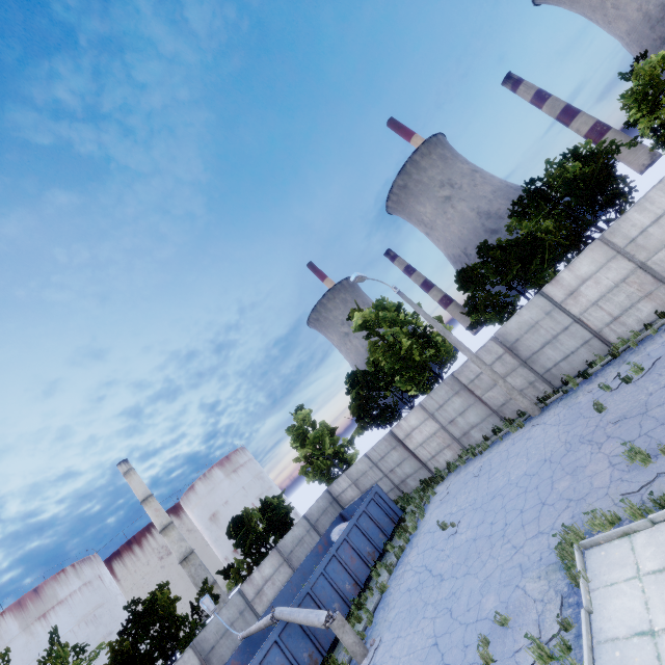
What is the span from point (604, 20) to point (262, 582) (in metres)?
111

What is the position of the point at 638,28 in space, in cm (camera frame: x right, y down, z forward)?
(5925, -5884, 6438)

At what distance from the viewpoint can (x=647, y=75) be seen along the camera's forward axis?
1441cm

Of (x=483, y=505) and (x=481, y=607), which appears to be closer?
(x=481, y=607)

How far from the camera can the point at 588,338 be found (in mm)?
14320

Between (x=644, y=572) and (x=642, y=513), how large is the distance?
135 cm

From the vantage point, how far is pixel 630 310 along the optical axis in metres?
13.3

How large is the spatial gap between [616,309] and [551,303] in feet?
7.39

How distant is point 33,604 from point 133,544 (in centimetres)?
4282

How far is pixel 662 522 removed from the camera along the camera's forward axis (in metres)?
6.30

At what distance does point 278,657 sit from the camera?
466 inches

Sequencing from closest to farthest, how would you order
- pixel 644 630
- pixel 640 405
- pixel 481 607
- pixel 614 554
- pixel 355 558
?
1. pixel 644 630
2. pixel 614 554
3. pixel 481 607
4. pixel 640 405
5. pixel 355 558

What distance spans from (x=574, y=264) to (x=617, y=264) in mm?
1412

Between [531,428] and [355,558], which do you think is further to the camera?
[355,558]

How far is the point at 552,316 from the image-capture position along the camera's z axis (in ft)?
48.7

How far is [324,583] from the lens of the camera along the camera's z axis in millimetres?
14250

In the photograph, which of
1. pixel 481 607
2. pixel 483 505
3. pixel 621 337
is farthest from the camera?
pixel 621 337

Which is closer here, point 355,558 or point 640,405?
point 640,405

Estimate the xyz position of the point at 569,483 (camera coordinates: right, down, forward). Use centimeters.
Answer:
(671, 427, 940)

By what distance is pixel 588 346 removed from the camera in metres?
14.4

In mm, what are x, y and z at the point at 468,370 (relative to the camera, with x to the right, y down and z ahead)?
(7035, 1968, 17250)

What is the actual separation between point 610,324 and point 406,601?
525 inches

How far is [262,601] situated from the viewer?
18.7m
